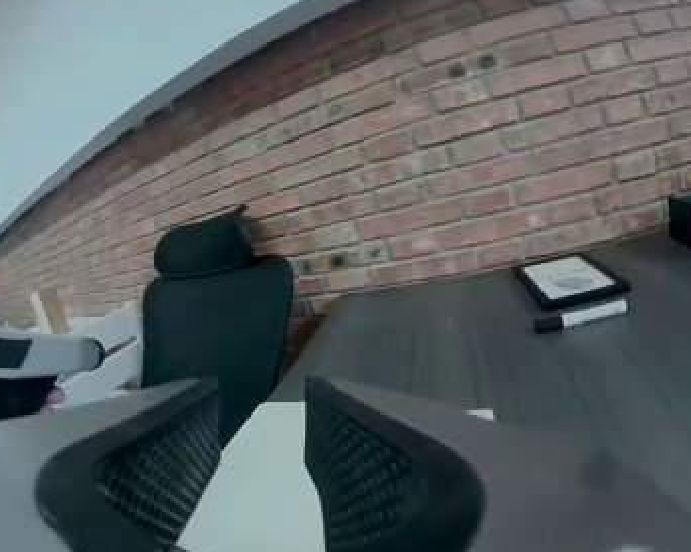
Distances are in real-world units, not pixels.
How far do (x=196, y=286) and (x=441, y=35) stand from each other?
85.3 centimetres

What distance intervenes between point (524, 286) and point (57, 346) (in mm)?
685

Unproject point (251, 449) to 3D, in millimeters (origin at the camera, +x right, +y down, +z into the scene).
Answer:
(-98, 204, 323)

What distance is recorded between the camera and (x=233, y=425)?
0.617 meters

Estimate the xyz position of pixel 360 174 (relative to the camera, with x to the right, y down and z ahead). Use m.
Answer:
(0.042, -0.236, 0.706)

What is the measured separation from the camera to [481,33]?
544mm

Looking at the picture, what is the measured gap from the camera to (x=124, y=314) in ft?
2.651

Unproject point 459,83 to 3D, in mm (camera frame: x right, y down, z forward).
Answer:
(267, -401, 593)

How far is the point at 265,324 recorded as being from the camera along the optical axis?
25.32 inches

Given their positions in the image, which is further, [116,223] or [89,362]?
[116,223]

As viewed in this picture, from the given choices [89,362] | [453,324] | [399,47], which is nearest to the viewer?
[89,362]

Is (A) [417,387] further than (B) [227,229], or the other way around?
(B) [227,229]

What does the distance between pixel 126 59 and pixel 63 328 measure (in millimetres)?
1111

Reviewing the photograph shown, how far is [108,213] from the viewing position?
37.52 inches

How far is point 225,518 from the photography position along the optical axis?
0.234m

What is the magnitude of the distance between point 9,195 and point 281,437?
1914 millimetres

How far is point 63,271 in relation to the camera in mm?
1179

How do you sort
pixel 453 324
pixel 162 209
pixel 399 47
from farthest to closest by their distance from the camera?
pixel 162 209 > pixel 399 47 > pixel 453 324

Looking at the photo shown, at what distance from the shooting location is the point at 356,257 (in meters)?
0.774

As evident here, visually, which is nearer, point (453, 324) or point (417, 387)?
point (417, 387)

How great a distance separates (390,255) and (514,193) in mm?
310

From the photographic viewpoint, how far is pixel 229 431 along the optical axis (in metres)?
0.619

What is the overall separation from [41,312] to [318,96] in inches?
51.12
